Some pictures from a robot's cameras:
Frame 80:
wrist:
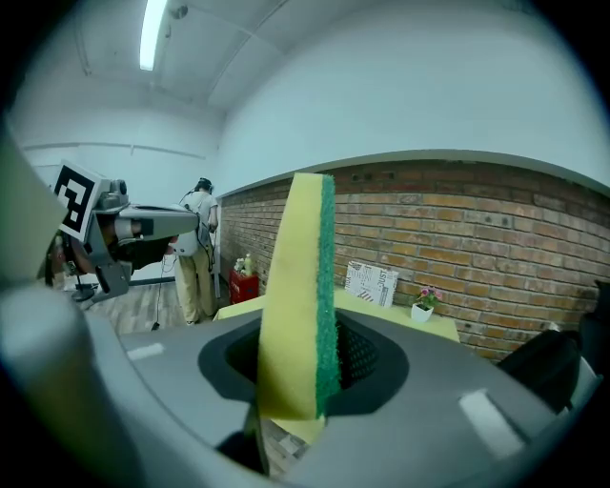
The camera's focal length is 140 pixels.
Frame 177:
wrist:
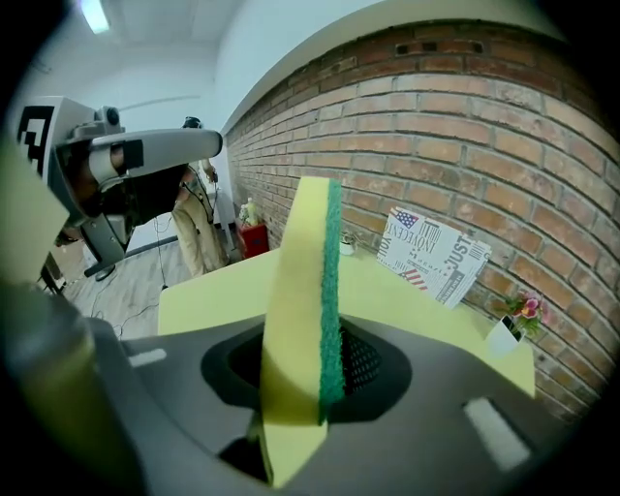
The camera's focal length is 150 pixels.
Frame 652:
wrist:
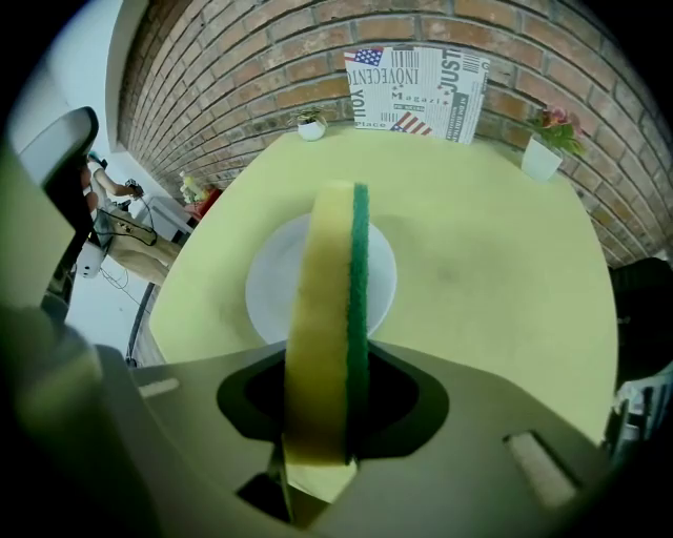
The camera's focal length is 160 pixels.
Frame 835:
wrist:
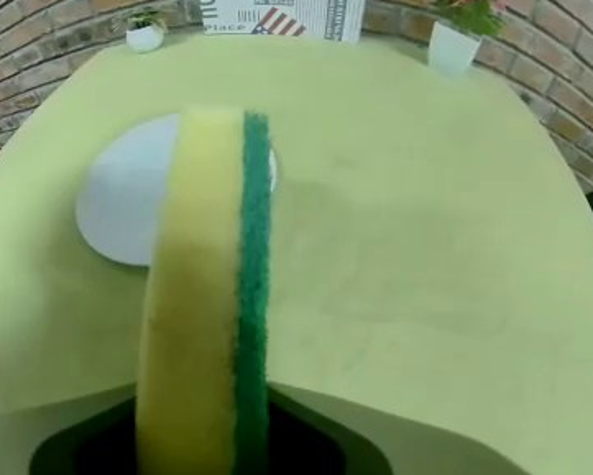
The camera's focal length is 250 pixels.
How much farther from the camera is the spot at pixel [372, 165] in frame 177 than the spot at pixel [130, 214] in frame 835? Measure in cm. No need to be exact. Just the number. 23
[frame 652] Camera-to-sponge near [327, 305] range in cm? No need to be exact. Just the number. 8
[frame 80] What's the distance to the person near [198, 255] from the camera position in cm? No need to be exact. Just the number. 118
